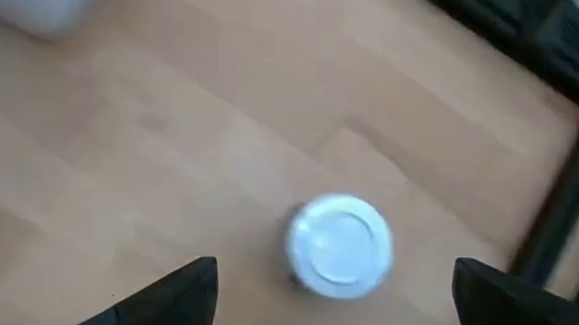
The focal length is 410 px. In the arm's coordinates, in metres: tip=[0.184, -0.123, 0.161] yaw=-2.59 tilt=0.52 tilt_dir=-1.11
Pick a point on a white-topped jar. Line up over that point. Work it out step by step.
White-topped jar: pixel (340, 246)
Where the gripper would land: (314, 271)
Gap right in the picture ≈ 0.011 m
Gap up in the picture ≈ 0.011 m
Picture right, in the arm's axes = (cos(yaw), sin(yaw)) = (cos(-2.59), sin(-2.59)) = (-0.852, -0.524)
Picture up, in the arm's axes = (-sin(yaw), cos(yaw)) = (0.524, -0.852)
Move = gap right × picture right + gap up × picture up = 0.011 × (-0.852, -0.524) + 0.011 × (0.524, -0.852) = (-0.004, -0.015) m
New position = tip + move = (0.184, -0.123) + (-0.004, -0.015) = (0.180, -0.138) m
Distance to move = √((-0.004)² + (-0.015)²) = 0.016 m
Already lined up (within 0.02 m)? 0.016 < 0.02, so yes
